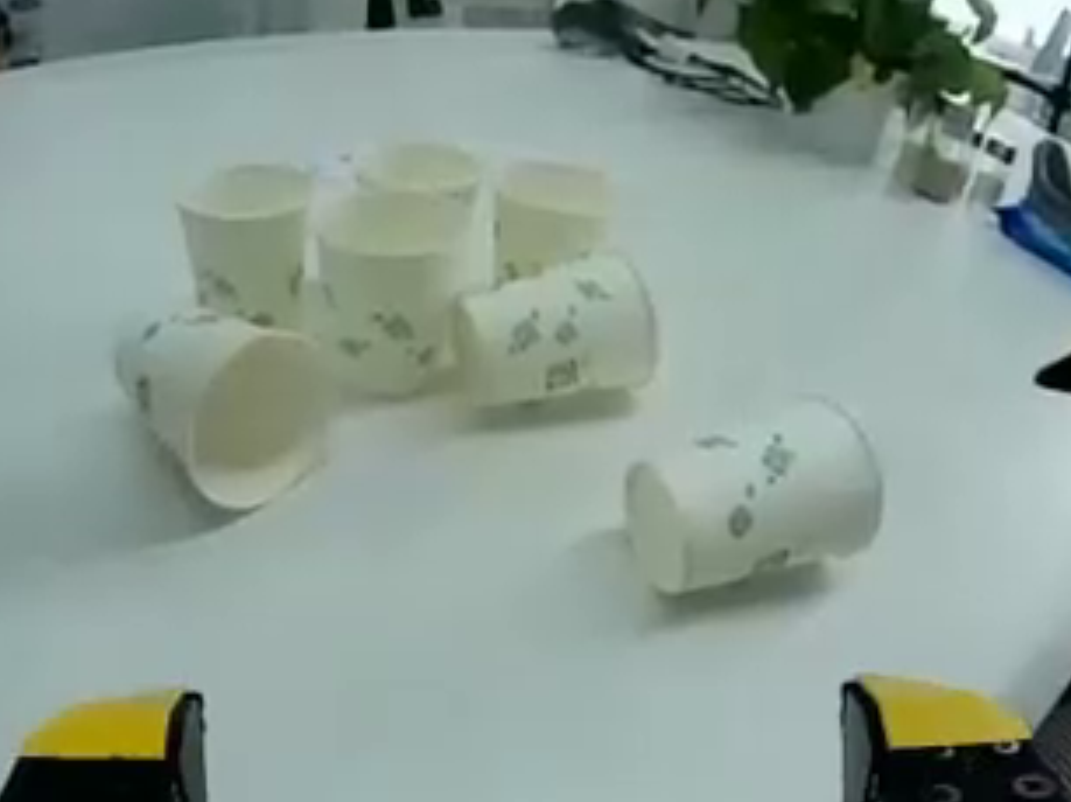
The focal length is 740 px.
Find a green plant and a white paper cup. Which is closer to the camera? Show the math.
Green plant: pixel (838, 5), depth ~ 68.9 cm
White paper cup: pixel (551, 211), depth ~ 36.9 cm
Comparison: 36.9 < 68.9
Closer to the camera: white paper cup
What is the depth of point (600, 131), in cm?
76.3
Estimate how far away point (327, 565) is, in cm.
26.8
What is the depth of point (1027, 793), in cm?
6.1
